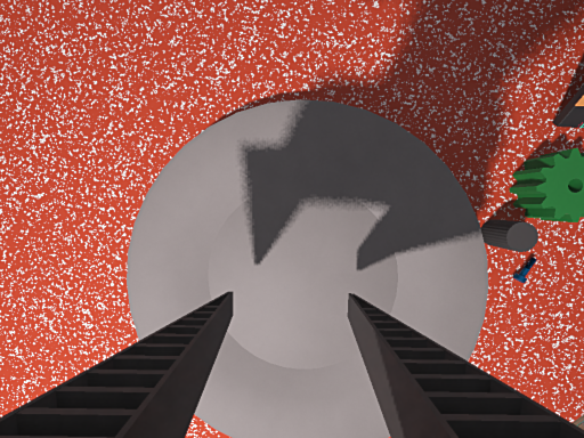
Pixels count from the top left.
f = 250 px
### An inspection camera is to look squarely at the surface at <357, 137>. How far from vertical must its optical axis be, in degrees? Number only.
20

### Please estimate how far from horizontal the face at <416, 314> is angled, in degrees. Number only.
18

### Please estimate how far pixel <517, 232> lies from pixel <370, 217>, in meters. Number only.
0.092

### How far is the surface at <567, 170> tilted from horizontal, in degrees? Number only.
0

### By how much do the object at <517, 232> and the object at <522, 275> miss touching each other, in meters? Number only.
0.021

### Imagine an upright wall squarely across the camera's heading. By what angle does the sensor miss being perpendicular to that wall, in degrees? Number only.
5

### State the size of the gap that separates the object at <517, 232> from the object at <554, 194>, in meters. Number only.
0.014

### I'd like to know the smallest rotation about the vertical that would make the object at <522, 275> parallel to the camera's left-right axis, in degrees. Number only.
58

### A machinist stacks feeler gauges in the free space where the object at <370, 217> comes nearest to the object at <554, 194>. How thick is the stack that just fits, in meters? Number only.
0.039

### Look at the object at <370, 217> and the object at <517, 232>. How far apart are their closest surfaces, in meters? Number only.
0.011

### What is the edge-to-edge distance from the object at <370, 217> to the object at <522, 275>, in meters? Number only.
0.035

